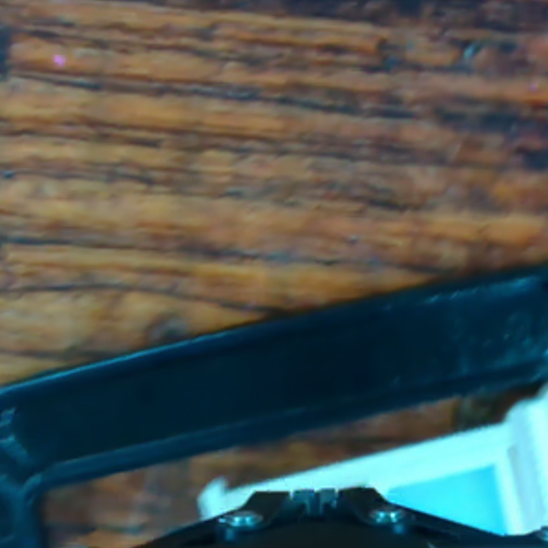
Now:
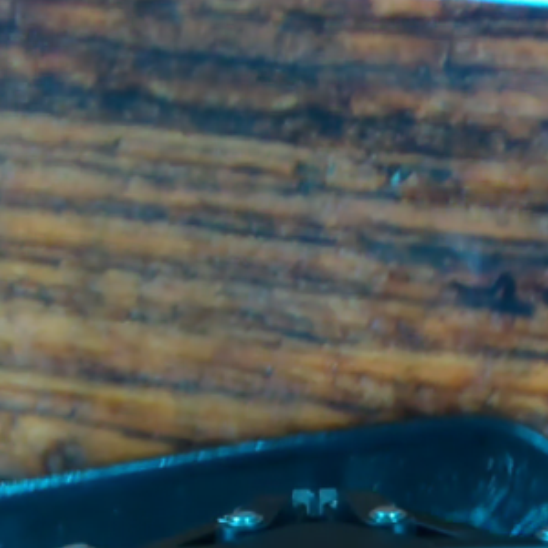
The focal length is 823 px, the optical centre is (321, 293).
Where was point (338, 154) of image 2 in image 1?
[416, 31]
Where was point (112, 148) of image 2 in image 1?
[208, 33]
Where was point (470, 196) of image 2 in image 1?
[533, 67]
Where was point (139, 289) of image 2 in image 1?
[234, 167]
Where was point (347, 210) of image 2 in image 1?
[425, 84]
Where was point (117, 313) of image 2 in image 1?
[214, 190]
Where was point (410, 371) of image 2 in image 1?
[482, 232]
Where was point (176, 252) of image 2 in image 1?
[268, 131]
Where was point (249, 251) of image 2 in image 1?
[335, 126]
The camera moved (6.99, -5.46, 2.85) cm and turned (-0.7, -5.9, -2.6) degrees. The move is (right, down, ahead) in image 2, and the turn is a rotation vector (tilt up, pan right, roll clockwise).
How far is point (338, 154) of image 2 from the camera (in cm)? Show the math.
In image 1: (416, 31)
Lens distortion: small
Corrected for the turn = (416, 31) rotated by (0.7, 5.9, 2.6) degrees = (516, 22)
Parallax in x = 516 - 338 = 178 px
Pixels from centre = 516 - 321 = 195 px
Depth = (focal length * move right - pixels from centre * move ahead) / parallax = (823 * 6.99 - 195 * 2.85) / 178 = (5752.77 - 555.75) / 178 = 5197.02 / 178 = 29.2 cm
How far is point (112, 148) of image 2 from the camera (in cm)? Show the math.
In image 1: (208, 33)
Lens distortion: small
Corrected for the turn = (208, 33) rotated by (0.7, 5.9, 2.6) degrees = (305, 21)
Parallax in x = 305 - 112 = 193 px
Pixels from centre = 305 - 321 = -16 px
Depth = (focal length * move right - pixels from centre * move ahead) / parallax = (823 * 6.99 - (-16) * 2.85) / 193 = (5752.77 - (-45.6)) / 193 = 5798.37 / 193 = 30.0 cm
